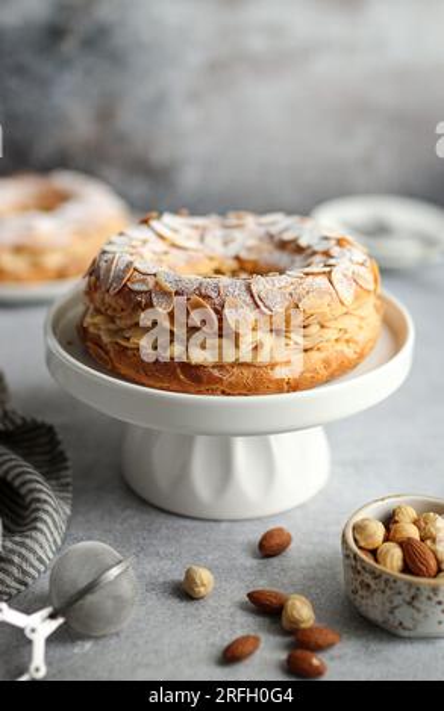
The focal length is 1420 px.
What depth would a depth sensor at the camera report for the cake stand base at <225, 471>? (Unit: cm) Leave out the unit.
78

How far is the white cake stand at <228, 427> from where the picture was taken? (Unit: cm) Leave out the unit.
73

Is the whole almond at <317, 639> more than 32 cm from where the picture was taken?
yes

